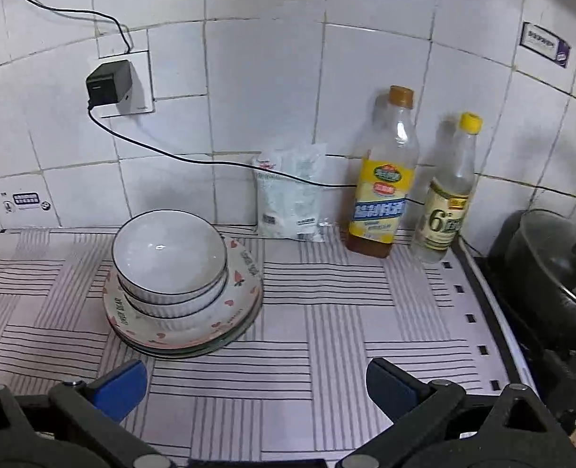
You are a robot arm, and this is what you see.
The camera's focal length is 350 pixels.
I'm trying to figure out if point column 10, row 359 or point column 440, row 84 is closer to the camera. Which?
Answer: point column 10, row 359
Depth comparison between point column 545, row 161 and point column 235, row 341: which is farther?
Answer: point column 545, row 161
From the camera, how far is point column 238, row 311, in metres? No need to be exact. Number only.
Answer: 0.40
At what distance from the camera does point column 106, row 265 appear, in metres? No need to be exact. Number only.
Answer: 0.49
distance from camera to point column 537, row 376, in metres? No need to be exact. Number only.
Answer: 0.42
